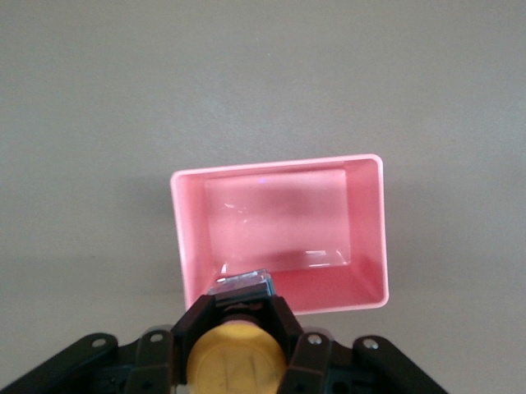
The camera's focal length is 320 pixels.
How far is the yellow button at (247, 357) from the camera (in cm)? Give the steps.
Real span ≈ 3.5 cm
Edge pixels: (189, 357), (283, 357)
Span in the image = 283 - 189 = 94 px
Depth = focal length * real span / span in the image = 320 * 3.5 / 94 = 11.9 cm
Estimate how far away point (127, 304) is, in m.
0.301
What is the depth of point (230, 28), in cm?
27.6
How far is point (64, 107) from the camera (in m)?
0.282
